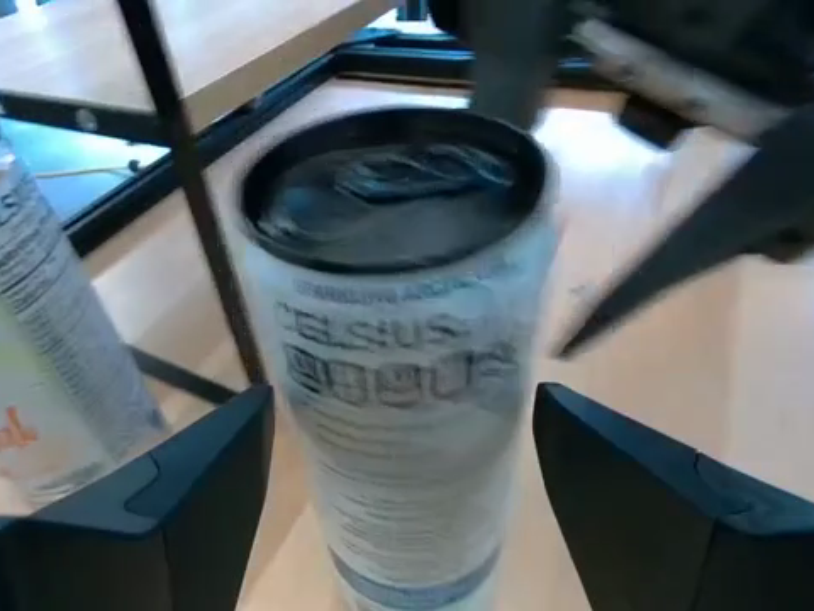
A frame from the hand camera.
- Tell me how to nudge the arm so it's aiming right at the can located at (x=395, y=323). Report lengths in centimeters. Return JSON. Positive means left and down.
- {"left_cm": 0.3, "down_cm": -2.6}
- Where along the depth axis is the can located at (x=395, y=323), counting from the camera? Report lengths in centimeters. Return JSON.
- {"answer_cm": 8.1}
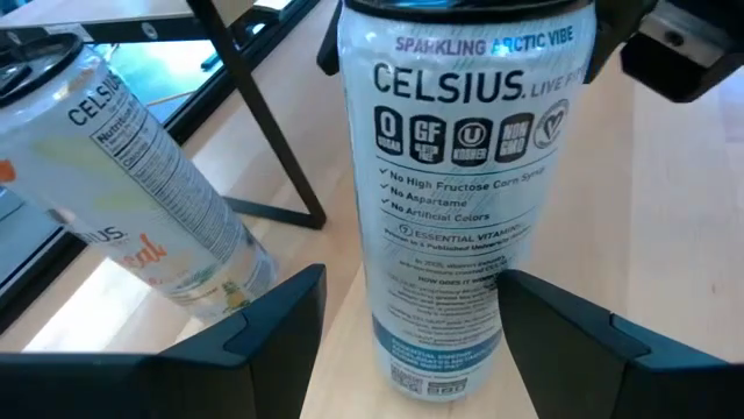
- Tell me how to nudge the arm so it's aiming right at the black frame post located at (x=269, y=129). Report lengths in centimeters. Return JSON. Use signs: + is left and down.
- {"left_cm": 6.5, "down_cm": -3.0}
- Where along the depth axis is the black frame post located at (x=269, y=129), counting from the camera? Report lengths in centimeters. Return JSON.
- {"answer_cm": 19.4}
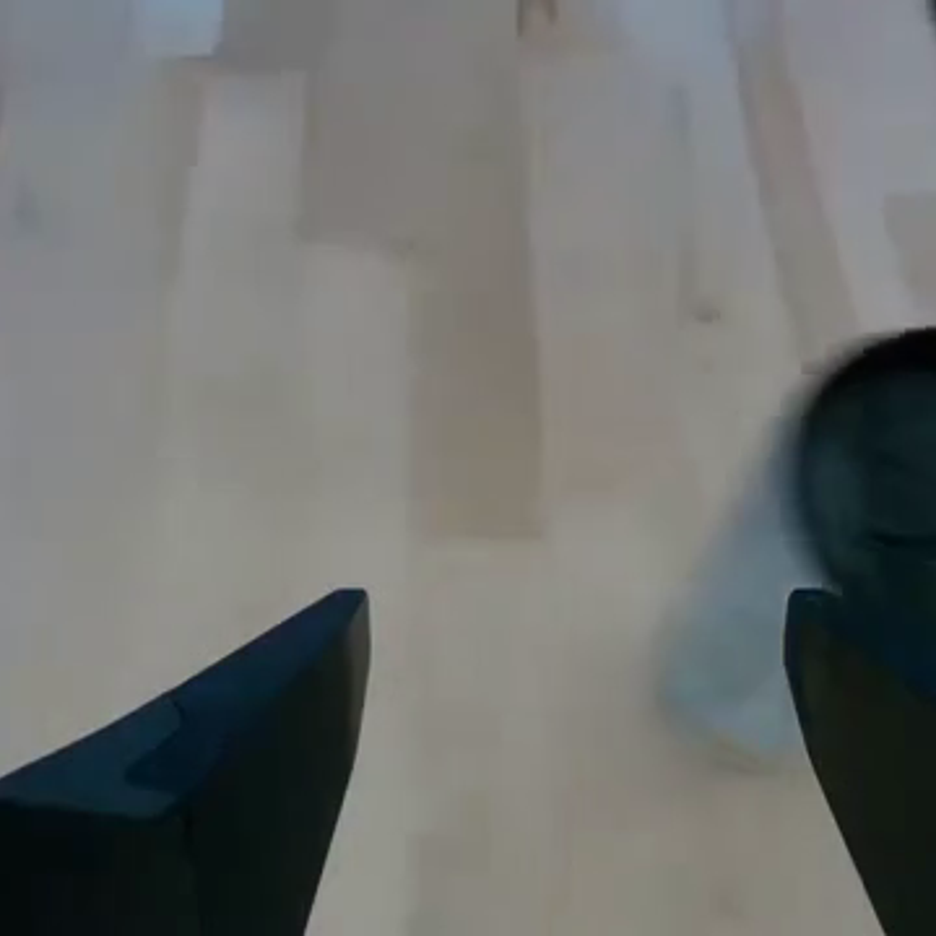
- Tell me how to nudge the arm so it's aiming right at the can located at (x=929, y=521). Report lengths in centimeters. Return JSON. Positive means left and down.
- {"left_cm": -5.1, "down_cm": -0.9}
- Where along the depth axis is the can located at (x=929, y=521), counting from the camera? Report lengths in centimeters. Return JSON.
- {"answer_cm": 11.9}
